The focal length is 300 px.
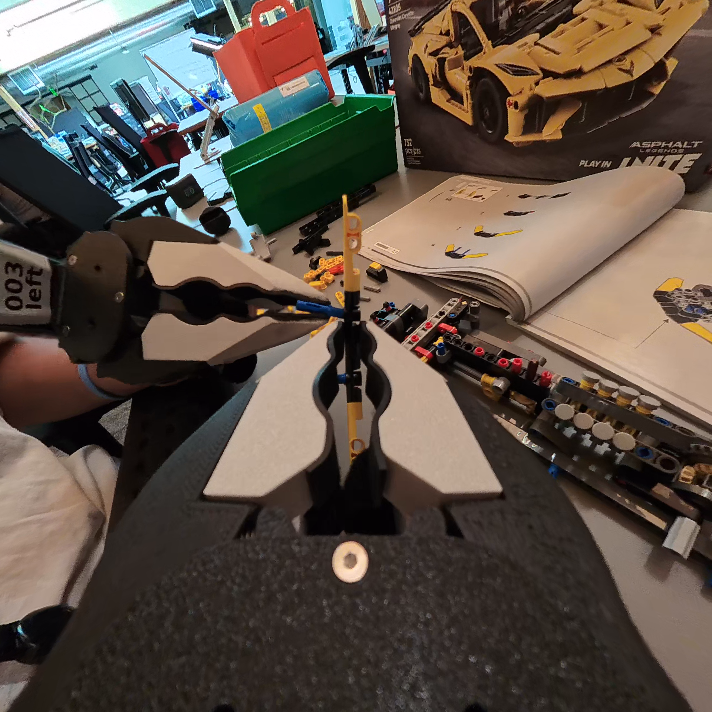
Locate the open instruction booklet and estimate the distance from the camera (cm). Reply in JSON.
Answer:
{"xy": [520, 246], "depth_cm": 24.1}

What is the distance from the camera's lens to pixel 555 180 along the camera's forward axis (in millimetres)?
355

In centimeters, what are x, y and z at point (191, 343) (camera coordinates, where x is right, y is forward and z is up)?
(-8.3, 15.1, 0.6)

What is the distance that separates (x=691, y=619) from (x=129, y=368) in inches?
11.00

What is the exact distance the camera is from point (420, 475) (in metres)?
0.067

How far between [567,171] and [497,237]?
0.158m

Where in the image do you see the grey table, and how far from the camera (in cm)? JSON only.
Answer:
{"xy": [636, 570], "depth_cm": 13.3}

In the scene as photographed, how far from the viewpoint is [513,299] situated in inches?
8.82

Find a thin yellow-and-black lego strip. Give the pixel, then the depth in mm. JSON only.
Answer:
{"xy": [352, 283], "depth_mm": 134}

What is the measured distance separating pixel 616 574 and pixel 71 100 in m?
7.084

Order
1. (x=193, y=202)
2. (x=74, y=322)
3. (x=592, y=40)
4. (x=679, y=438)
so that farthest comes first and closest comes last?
(x=193, y=202) > (x=592, y=40) > (x=74, y=322) > (x=679, y=438)

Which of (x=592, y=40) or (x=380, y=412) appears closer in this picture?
(x=380, y=412)

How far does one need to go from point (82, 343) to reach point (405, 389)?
0.601 feet

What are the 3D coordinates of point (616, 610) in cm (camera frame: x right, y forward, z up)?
(4.1, 4.7, -4.0)

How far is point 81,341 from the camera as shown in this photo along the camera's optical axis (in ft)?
0.545

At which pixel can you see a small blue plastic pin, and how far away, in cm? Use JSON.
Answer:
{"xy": [316, 307], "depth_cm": 13.8}

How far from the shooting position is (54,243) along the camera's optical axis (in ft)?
7.965

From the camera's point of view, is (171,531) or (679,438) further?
(679,438)

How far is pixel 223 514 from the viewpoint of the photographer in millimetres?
60

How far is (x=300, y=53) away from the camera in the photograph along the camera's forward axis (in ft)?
3.594

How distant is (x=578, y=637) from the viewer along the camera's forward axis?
0.136 feet
